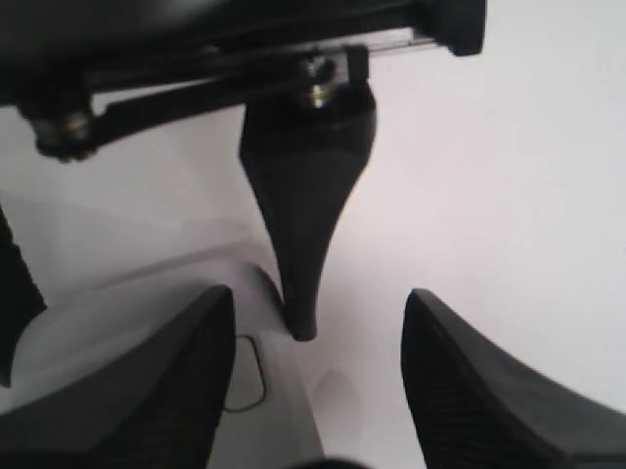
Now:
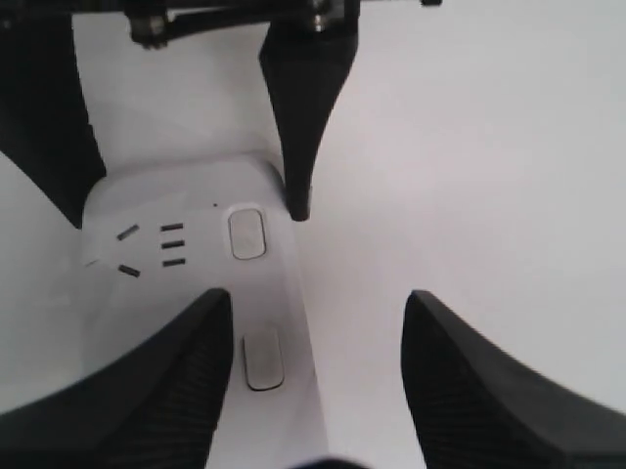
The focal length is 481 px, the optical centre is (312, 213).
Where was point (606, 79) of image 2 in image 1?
out of view
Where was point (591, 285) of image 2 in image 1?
out of view
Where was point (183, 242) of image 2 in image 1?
hidden
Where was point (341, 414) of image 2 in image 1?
out of view
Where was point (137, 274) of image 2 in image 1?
hidden
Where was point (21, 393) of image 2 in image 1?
out of view
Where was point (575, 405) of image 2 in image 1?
on the gripper
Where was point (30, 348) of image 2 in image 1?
out of view
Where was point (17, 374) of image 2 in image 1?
out of view
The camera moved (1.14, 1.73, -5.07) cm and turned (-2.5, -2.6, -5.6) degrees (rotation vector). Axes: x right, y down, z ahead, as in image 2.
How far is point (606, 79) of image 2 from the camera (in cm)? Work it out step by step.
Same point in image 1: out of view, so can't triangulate
Estimated depth ≈ 22.8 cm
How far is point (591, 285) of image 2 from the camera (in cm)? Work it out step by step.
Same point in image 1: out of view, so can't triangulate
Estimated depth ≈ 19.2 cm
